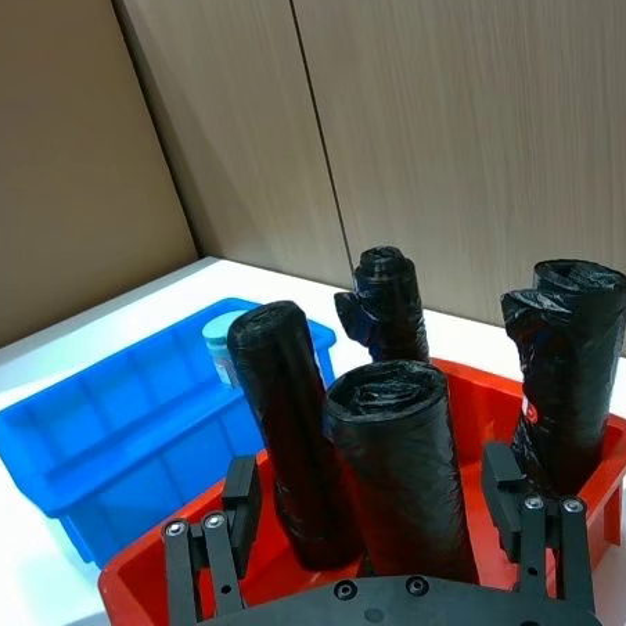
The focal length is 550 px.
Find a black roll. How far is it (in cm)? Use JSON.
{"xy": [389, 425], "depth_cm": 19.0}
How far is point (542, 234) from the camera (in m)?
0.476
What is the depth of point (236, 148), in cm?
76.4
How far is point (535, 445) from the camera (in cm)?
28.5
